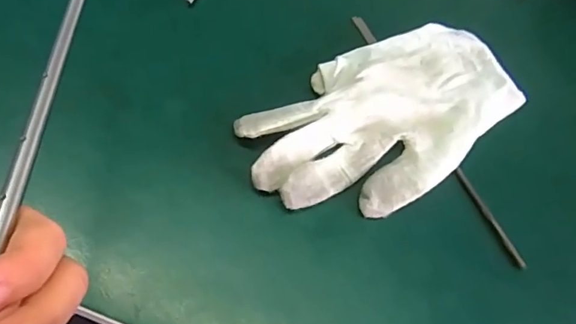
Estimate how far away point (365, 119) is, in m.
0.28
